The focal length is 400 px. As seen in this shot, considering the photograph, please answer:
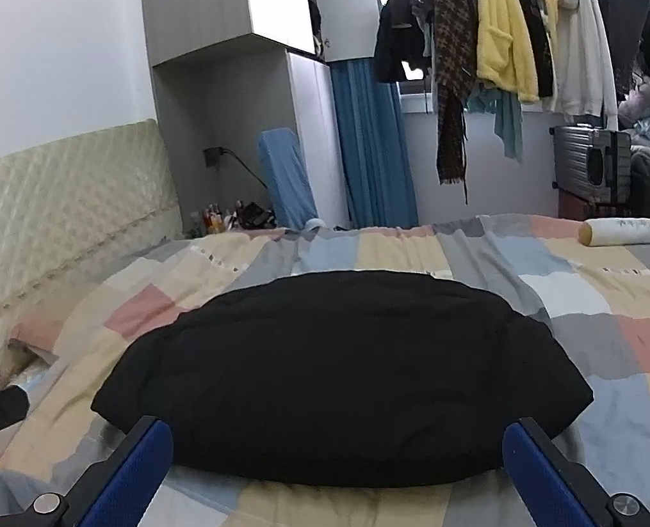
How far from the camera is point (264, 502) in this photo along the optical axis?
36.3cm

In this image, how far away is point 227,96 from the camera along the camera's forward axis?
5.390 ft

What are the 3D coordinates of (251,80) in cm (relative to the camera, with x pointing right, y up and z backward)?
(-32.6, 81.8, -159.3)

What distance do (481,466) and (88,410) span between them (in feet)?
1.93

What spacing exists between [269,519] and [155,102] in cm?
148.0

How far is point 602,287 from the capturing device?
25.49 inches

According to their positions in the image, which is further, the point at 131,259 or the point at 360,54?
the point at 360,54

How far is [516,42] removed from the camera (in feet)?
3.78

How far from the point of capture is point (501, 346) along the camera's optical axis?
14.97 inches

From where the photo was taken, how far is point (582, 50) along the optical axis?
1.17 metres

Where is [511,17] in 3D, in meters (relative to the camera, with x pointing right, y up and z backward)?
(0.672, 0.936, -1.128)

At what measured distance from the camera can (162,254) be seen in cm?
103.9

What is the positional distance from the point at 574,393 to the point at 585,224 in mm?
753

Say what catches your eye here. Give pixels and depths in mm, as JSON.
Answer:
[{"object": "suitcase", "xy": [592, 161], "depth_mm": 1602}, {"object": "black garment", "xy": [338, 378], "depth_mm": 385}, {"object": "cream cylinder", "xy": [635, 233], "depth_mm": 805}]

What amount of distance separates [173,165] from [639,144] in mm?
2284

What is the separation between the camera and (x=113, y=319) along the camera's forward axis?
0.75 m

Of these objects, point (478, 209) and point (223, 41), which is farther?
point (478, 209)

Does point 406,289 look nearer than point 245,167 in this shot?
Yes
